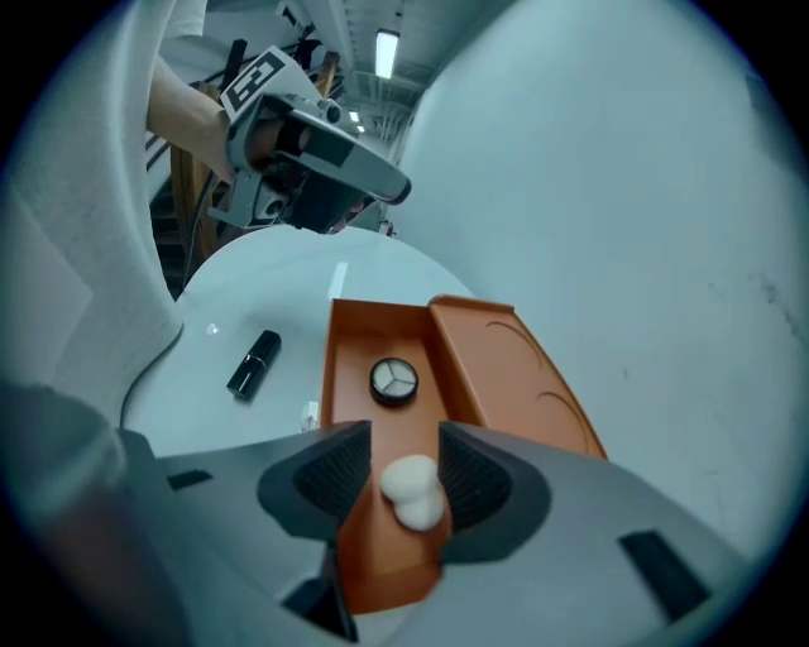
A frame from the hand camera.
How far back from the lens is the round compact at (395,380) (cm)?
18.4 centimeters

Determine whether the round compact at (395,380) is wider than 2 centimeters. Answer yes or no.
yes

